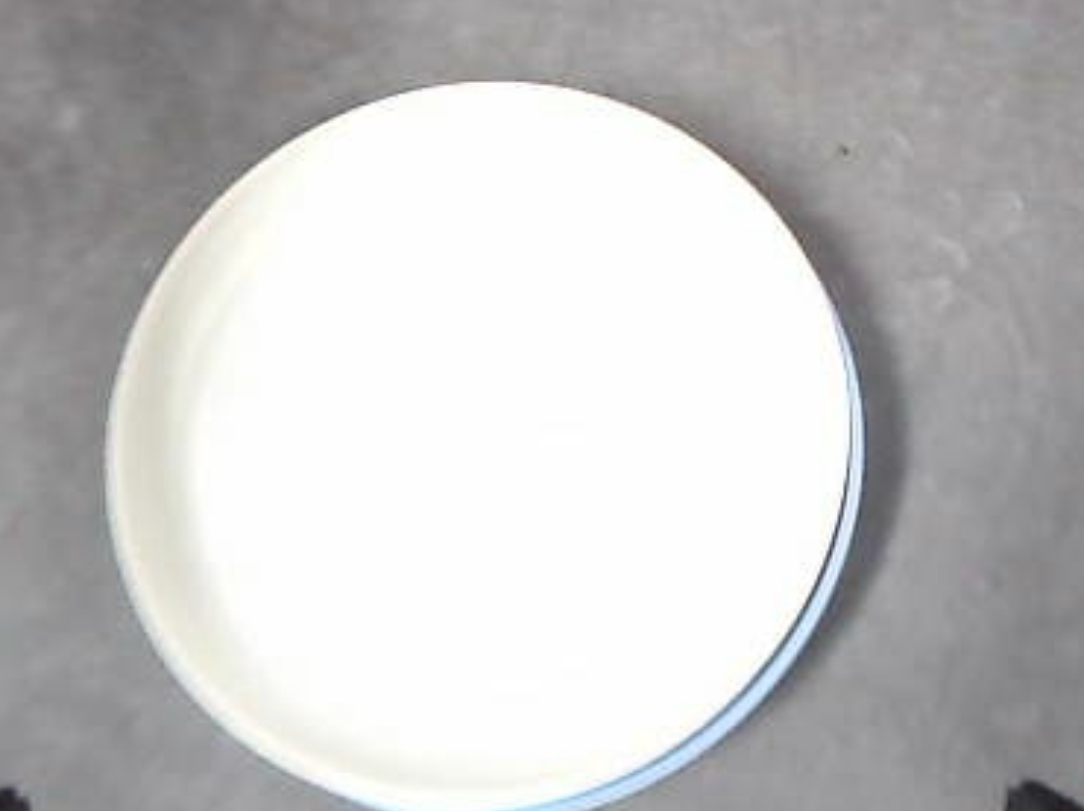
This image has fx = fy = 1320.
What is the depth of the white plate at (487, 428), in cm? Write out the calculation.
Actual size ≈ 22.4 cm
Opposite edges: (135, 322), (834, 579)
Size in pixels = √((834 − 135)² + (579 − 322)²) = 745 px
Distance = focal length × actual size / size in pixels = 1320 × 22.4 / 745 = 39.7 cm
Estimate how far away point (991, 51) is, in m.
0.391
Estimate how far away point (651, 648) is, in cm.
36.3
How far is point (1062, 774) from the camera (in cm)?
33.3
